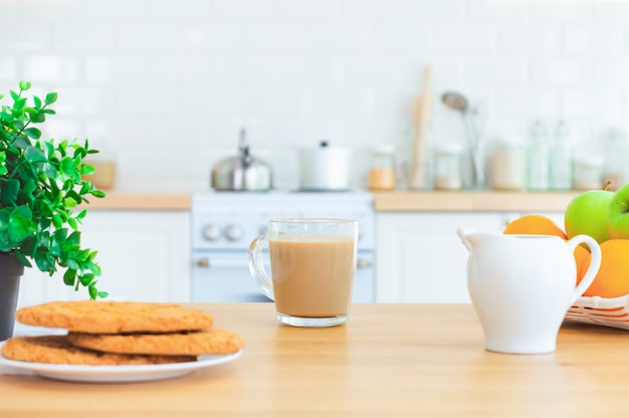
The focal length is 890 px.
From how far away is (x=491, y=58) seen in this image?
3.65m

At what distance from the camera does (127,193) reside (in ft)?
9.68

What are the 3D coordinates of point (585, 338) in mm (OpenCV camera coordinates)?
(305, 146, 1008)

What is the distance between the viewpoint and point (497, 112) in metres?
3.67

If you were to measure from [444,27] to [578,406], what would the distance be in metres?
3.10

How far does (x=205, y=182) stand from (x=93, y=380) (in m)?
2.88

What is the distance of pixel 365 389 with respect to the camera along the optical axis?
733mm

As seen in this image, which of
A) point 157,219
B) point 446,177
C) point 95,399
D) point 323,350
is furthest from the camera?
point 446,177

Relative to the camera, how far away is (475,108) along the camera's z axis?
365 cm

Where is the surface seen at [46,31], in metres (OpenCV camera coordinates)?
(-1.08, -0.71, 3.60)

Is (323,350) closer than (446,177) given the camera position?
Yes

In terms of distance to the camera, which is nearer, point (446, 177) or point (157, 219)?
point (157, 219)

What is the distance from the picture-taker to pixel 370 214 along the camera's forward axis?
2.94 meters

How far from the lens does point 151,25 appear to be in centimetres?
361

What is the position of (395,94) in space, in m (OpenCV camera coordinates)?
(0.33, -0.46, 3.64)

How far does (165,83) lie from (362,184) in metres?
0.90

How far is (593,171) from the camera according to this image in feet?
11.4

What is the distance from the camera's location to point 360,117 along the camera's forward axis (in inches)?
143

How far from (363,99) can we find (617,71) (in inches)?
41.9

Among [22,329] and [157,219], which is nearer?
[22,329]

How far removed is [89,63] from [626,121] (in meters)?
2.22

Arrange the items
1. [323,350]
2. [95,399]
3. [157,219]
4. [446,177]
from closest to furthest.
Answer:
[95,399] → [323,350] → [157,219] → [446,177]

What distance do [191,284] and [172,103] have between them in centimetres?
99
